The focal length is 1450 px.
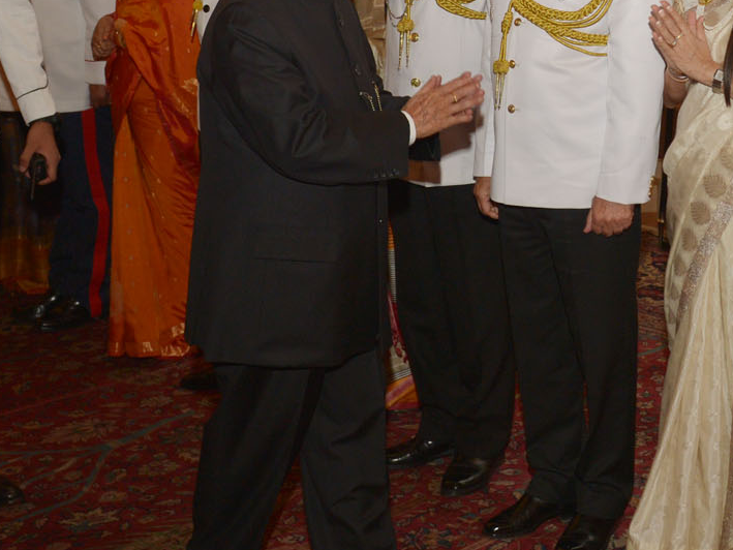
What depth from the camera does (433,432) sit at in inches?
175

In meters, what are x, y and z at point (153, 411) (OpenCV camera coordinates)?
(-0.70, 0.45, 4.97)

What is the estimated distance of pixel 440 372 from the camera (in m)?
4.37

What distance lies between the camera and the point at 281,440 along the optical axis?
317cm

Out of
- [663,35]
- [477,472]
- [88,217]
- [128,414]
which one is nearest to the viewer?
[663,35]

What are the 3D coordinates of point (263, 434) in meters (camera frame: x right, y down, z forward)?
(-0.22, 0.34, 3.16)

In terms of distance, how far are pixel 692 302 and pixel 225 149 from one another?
3.69ft

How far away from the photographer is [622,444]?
147 inches

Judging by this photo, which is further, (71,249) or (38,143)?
(71,249)

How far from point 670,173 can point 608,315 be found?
1.43ft

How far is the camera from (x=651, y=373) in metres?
5.13

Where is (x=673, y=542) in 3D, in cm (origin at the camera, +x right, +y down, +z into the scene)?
(72, 63, 338)

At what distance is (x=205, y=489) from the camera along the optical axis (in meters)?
3.26

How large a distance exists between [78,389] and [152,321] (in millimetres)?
384

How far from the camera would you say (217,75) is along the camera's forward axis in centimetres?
299

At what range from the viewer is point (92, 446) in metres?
4.68

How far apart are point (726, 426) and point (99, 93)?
11.4ft

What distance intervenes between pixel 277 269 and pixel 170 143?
2414 mm

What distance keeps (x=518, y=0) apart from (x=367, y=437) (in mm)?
1189

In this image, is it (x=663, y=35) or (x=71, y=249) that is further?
(x=71, y=249)

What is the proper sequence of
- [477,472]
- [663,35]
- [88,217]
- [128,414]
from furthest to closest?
[88,217] > [128,414] > [477,472] > [663,35]

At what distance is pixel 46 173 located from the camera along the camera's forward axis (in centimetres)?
428

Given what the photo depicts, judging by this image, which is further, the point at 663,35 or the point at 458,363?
the point at 458,363
